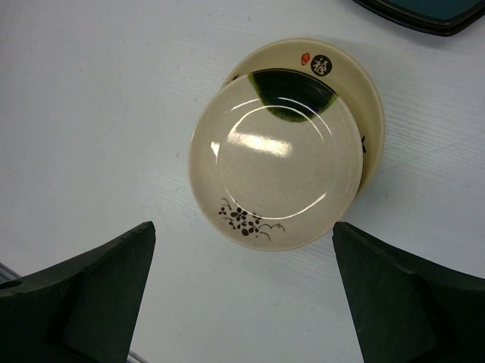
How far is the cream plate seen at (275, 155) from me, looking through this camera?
Maybe 26.3 cm.
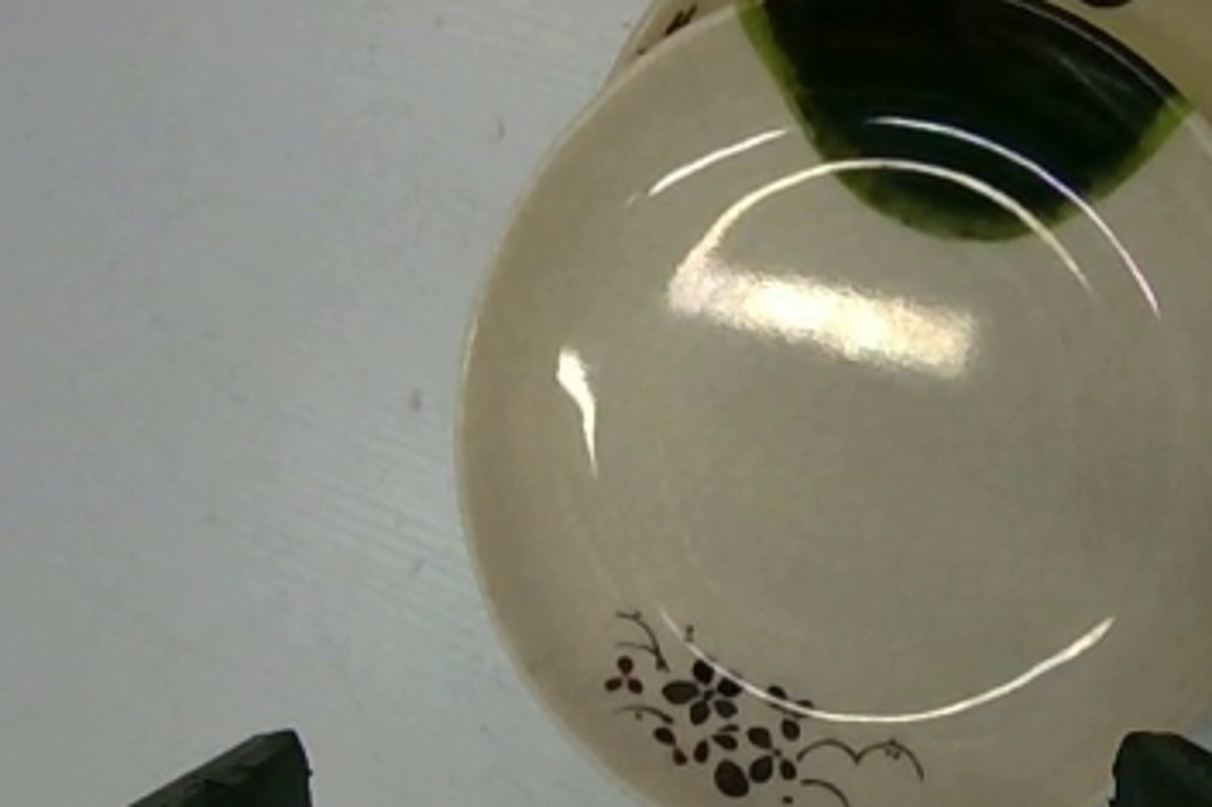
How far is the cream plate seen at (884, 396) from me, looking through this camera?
Maybe 24.4 cm.
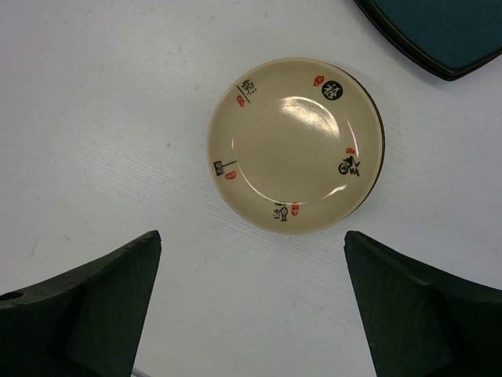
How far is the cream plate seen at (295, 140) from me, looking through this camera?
Maybe 27.5 cm.
